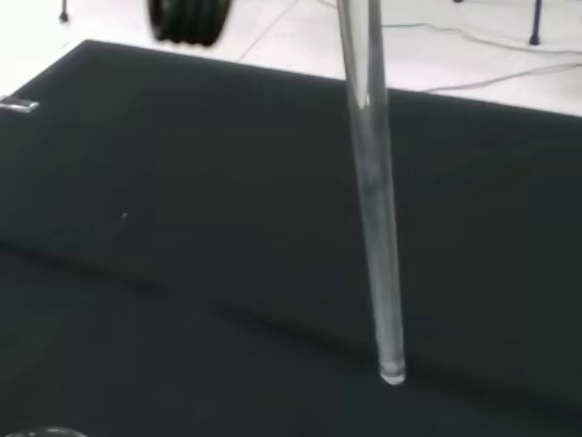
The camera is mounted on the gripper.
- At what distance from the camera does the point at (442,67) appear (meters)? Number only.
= 2.581
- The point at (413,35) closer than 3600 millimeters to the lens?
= Yes
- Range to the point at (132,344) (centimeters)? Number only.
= 61.7
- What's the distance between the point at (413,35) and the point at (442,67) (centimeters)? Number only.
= 22.5
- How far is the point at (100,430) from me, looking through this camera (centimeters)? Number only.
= 55.9
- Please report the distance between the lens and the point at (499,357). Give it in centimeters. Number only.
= 59.4
